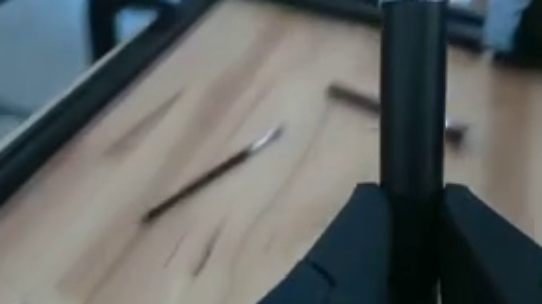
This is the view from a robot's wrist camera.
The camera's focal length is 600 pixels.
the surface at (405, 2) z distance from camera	10cm
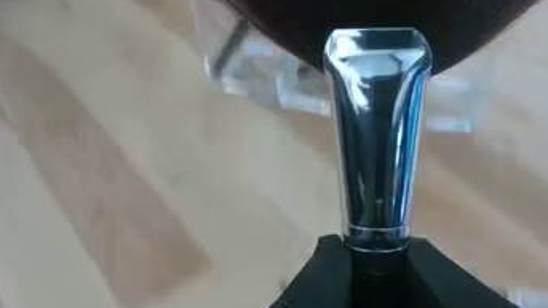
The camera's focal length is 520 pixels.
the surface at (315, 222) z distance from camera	27cm
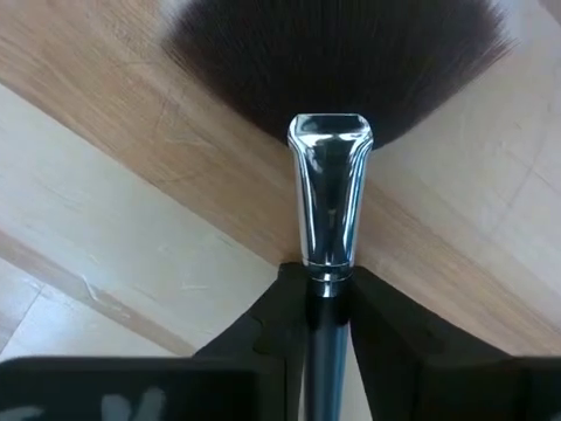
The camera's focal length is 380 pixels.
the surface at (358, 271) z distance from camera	10cm
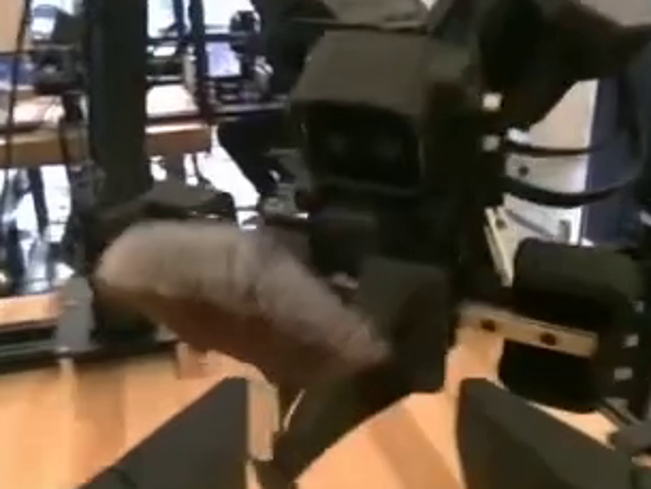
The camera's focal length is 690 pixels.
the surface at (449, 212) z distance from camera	24cm
